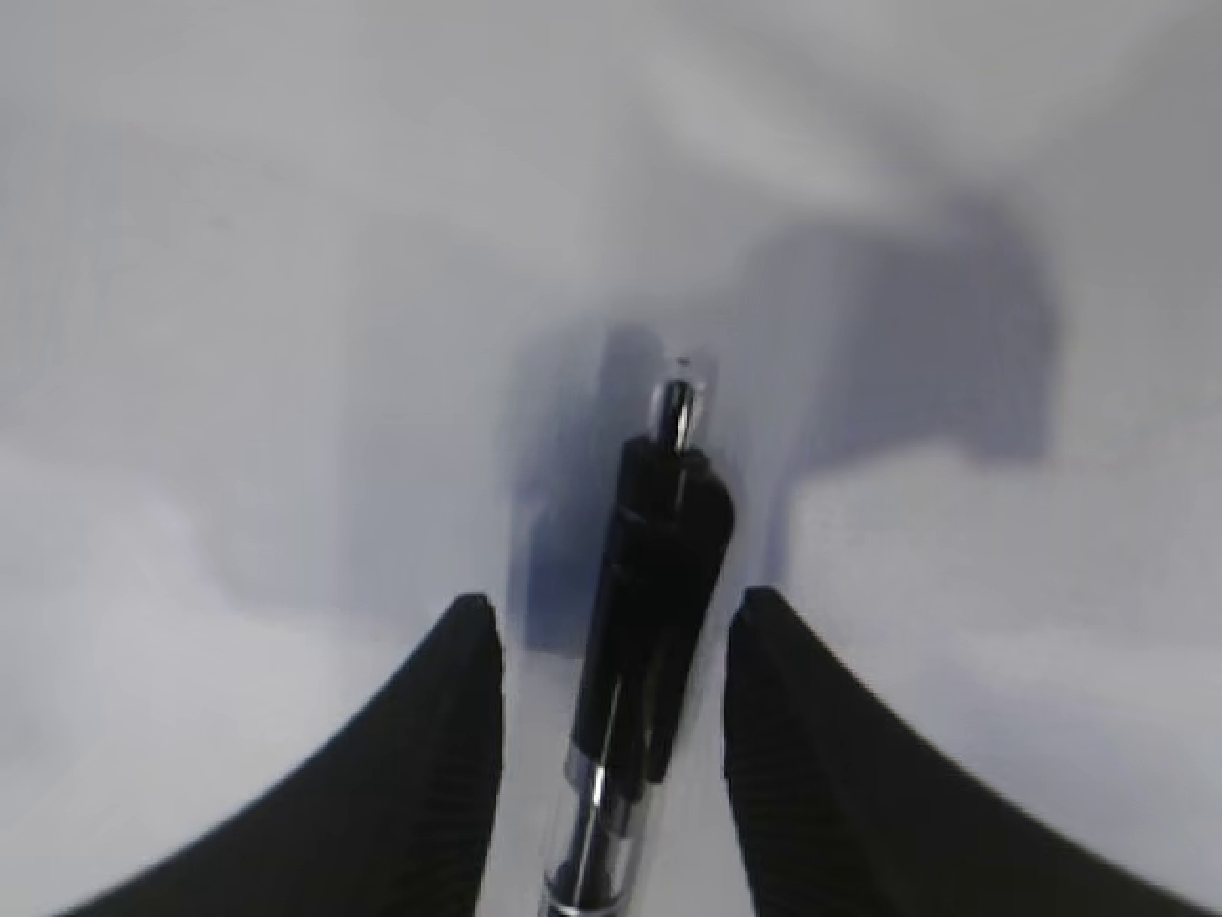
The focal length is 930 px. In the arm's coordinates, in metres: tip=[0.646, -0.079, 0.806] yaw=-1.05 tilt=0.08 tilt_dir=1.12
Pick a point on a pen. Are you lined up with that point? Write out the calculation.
Pen: pixel (673, 514)
Spot straight below the gripper: (606, 609)
Error right in the image ≈ 0.009 m
Error up in the image ≈ 0.013 m
Image right, in the arm's axes = (cos(yaw), sin(yaw)) = (cos(-1.05), sin(-1.05)) = (0.498, -0.867)
Image up, in the arm's axes = (-sin(yaw), cos(yaw)) = (0.867, 0.498)
Move = error right * image right + error up * image up = 0.009 * (0.498, -0.867) + 0.013 * (0.867, 0.498) = (0.016, -0.001) m
New position = tip + move = (0.646, -0.079) + (0.016, -0.001) = (0.662, -0.080) m
Length of the move = sqrt(0.016^2 + (-0.001)^2) = 0.016 m
Lined up (within 0.02 m)? 0.016 < 0.02, so yes
